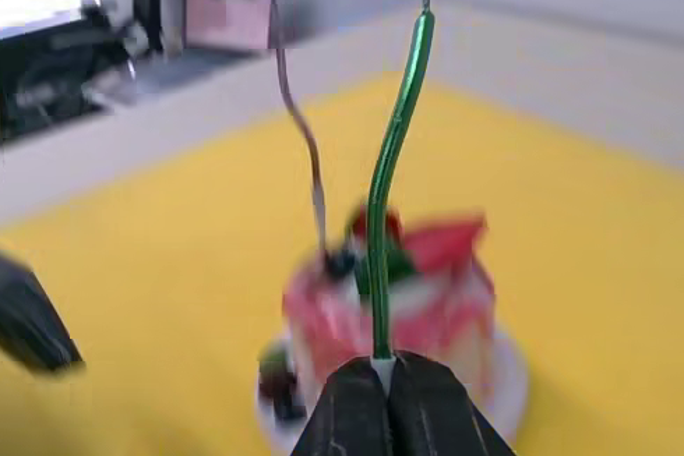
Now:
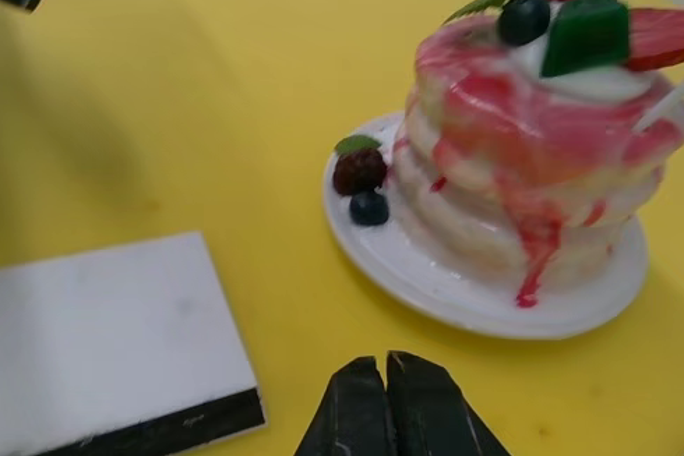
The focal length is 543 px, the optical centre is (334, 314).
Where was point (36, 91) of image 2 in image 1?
[35, 381]
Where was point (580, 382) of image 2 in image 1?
out of view
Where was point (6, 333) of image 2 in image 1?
out of view
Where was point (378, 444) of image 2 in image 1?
on the gripper
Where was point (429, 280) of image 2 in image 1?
out of view
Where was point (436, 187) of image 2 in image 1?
hidden
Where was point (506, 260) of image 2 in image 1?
hidden
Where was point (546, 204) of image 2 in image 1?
hidden
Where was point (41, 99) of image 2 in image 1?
[40, 388]
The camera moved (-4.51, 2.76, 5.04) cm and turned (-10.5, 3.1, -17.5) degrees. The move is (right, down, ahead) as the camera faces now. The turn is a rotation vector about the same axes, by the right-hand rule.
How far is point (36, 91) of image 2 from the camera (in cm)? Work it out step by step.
In image 1: (35, 381)
Lens distortion: small
Without the rotation = (35, 381) rotated by (10.5, -3.1, 17.5) degrees = (1, 182)
Parallax in y = 182 - 91 = 91 px
Pixels from centre = 182 - 314 = -132 px
Depth = (focal length * move down - pixels from centre * move ahead) / parallax = (543 * 2.76 - (-132) * 5.04) / 91 = (1498.68 - (-665.28)) / 91 = 2163.96 / 91 = 23.8 cm
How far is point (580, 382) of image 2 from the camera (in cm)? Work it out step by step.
In image 1: out of view, so can't triangulate
Depth ≈ 17.2 cm
